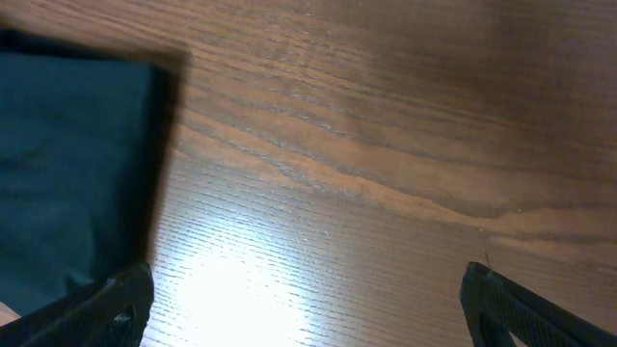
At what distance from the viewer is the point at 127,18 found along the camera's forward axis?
9.78 inches

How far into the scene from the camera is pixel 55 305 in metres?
0.065

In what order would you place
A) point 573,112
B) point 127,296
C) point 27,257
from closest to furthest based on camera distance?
1. point 127,296
2. point 573,112
3. point 27,257

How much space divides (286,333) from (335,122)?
0.560 feet

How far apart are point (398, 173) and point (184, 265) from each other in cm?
18.6

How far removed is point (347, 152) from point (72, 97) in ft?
0.717

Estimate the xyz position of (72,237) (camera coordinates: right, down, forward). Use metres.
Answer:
(-0.186, 0.052, 0.247)

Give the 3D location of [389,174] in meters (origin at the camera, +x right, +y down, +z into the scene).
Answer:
(0.064, 0.002, 0.236)

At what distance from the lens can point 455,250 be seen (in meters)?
0.235

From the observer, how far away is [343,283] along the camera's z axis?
24.3 centimetres

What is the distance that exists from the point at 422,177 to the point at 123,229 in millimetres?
237

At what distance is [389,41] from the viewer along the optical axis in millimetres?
231

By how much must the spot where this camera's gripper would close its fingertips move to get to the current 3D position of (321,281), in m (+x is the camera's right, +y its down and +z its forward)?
(0.013, 0.051, 0.150)

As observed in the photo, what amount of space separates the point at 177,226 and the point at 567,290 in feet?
0.988

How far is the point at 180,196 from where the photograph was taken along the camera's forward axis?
9.92 inches

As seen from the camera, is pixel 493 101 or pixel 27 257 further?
pixel 27 257

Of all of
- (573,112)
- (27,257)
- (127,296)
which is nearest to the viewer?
(127,296)

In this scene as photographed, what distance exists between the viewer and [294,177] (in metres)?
0.243

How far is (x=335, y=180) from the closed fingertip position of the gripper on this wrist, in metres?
0.150

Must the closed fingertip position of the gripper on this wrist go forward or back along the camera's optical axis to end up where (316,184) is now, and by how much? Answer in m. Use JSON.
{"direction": "forward", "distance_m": 0.147}

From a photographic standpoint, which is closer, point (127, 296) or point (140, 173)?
point (127, 296)

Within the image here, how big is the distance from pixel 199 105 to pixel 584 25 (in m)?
0.287

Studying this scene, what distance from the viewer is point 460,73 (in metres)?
0.228

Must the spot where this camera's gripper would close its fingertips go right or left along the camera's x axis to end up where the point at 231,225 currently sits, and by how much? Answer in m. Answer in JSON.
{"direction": "left", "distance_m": 0.059}

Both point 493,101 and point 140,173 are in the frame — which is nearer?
point 493,101

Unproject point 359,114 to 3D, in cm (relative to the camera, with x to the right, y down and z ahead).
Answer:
(4.0, -4.4, 23.6)

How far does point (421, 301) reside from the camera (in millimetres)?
239
